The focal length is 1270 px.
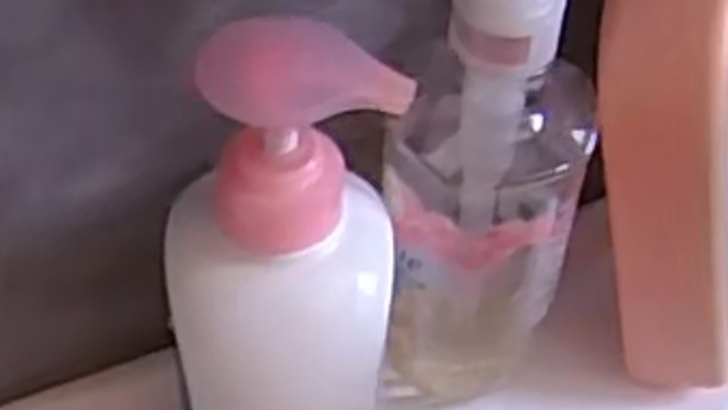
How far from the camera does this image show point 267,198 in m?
0.35

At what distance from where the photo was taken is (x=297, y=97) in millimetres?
331

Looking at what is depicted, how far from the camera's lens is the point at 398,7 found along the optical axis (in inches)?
16.41

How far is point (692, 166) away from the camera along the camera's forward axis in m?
0.40

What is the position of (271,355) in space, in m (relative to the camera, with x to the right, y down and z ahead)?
(-0.026, 0.043, 0.362)

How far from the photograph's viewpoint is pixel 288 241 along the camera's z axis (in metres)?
0.36

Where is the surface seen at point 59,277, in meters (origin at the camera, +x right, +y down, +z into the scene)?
(-0.102, 0.025, 0.432)

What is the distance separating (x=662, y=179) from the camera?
16.15 inches

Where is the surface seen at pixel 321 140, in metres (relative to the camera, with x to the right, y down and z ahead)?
(-0.012, -0.018, 0.357)

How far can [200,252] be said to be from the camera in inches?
14.53

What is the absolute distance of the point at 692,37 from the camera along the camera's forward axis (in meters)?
0.38

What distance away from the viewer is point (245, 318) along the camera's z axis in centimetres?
36.1
